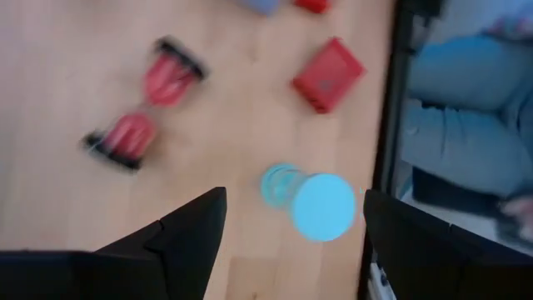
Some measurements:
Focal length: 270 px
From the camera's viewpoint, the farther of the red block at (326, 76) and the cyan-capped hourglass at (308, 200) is the red block.
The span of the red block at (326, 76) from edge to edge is 2.3 inches.
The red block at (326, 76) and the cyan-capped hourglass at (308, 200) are 5.0 inches apart.
